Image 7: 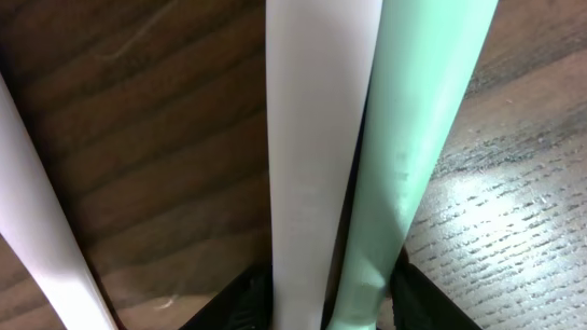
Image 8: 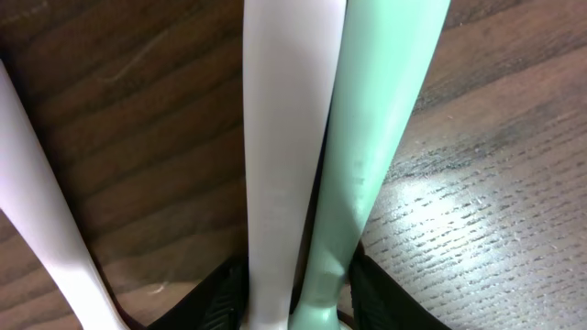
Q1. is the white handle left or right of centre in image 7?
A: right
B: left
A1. B

